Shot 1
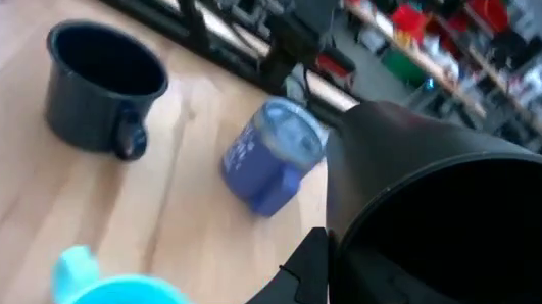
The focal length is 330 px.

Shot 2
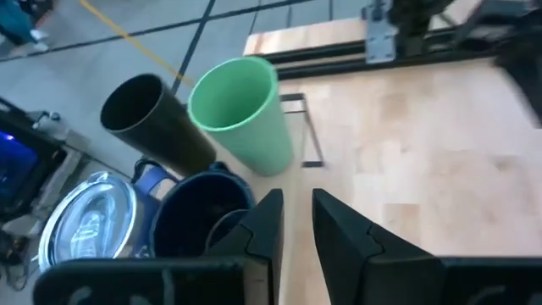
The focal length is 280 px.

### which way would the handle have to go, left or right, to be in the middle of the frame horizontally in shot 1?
Right

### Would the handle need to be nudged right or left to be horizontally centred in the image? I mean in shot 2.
Right

